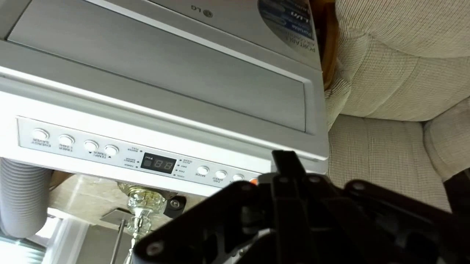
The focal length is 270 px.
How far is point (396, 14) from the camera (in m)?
0.569
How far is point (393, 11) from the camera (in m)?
0.564
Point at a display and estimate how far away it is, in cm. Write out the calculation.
Position in the image: (159, 163)
Edge pixels: (142, 159), (173, 167)
Size in the image = sqrt((173 - 142)^2 + (167 - 159)^2) = 32 px
Physical size: about 4.0 cm
Distance = focal length * physical size / size in the image = 270 * 4.0 / 32 = 33.8 cm
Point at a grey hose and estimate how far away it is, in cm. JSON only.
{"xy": [25, 179], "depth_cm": 77.4}
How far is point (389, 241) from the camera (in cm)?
7.9
